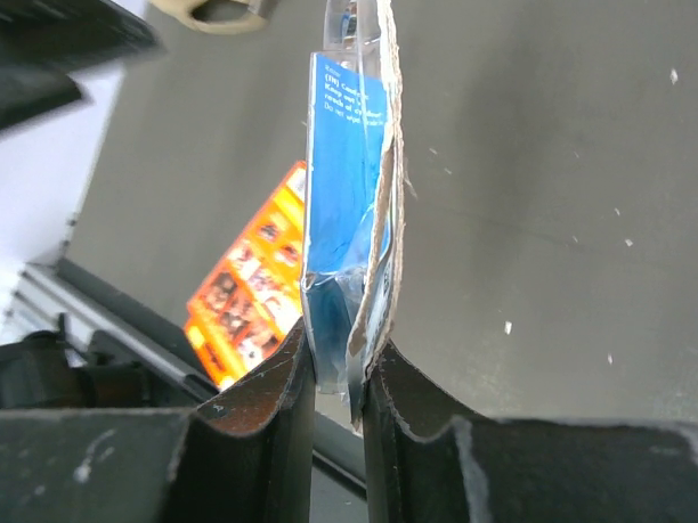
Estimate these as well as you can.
how much farther is the spot at pixel <470, 11> compared to the spot at pixel <633, 160>
Report lengths in cm. Tell me briefly.
Something like 7.0 cm.

Depth reading at the spot at pixel <230, 58> in cm? Tell me briefly.
That's 47.4 cm.

How far back from the lens is the spot at pixel <416, 6> in cm? Tell me briefly.
37.1 cm or so.

What depth would a depth sensor at the camera report for the spot at pixel <605, 181> in cm? Tell me briefly.
The spot at pixel <605, 181> sits about 28.2 cm away.

